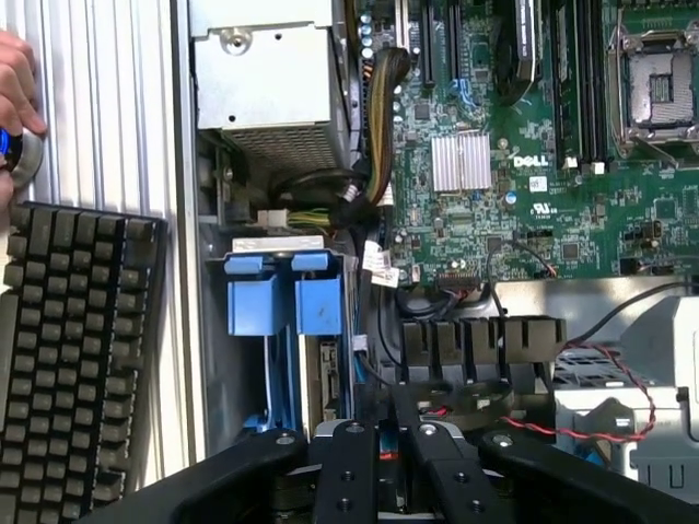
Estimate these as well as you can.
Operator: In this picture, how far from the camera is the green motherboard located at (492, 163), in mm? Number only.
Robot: 339
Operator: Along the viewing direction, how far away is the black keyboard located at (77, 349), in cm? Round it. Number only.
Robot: 34
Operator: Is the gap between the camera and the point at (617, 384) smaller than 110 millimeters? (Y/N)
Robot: N
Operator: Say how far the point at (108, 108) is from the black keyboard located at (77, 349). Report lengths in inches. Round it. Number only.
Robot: 8
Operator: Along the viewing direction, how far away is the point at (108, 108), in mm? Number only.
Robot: 381
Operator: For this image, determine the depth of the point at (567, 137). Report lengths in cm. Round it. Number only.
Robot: 32
